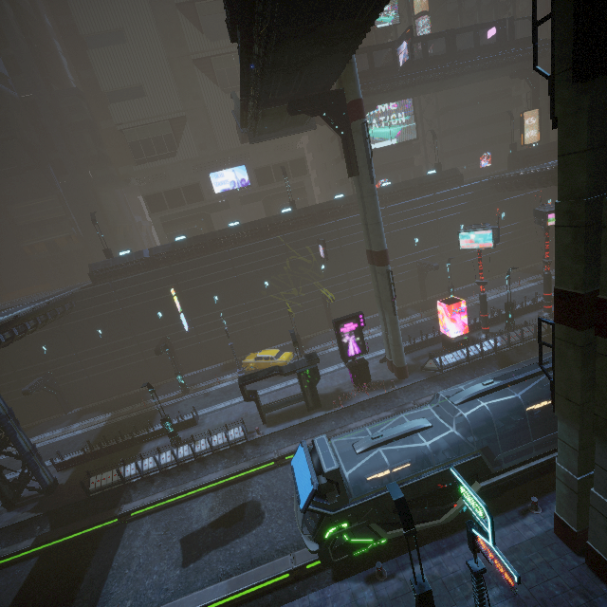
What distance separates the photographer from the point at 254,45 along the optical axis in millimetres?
12273

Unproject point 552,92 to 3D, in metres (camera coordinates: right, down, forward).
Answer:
(6.29, -5.33, 7.67)

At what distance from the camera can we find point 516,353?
930 inches

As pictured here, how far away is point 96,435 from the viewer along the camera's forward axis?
87.6ft

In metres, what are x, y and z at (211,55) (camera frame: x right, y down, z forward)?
(-12.13, -32.53, 39.81)

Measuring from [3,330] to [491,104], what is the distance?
203 feet

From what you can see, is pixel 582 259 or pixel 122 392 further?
pixel 122 392

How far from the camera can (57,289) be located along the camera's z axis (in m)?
37.6

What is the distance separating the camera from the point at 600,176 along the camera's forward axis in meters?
7.36

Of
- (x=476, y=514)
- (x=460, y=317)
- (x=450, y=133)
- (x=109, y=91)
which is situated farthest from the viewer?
(x=450, y=133)

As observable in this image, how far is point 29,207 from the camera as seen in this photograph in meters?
39.6

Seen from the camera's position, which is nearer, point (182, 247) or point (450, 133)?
point (182, 247)

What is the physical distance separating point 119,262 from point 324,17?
93.4 feet

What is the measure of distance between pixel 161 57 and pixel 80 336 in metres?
36.0

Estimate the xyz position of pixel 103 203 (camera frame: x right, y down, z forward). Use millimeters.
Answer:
(-29725, -14898, 45188)

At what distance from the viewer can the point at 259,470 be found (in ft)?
64.3

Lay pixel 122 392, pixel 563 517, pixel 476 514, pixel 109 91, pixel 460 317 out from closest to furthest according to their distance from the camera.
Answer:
pixel 476 514
pixel 563 517
pixel 460 317
pixel 122 392
pixel 109 91

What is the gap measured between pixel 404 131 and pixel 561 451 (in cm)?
4353

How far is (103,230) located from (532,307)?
2077 inches

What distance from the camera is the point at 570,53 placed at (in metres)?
6.81

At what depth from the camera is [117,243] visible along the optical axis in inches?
1777

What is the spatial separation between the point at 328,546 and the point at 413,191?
33912mm

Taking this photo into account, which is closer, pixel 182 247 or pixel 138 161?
pixel 182 247
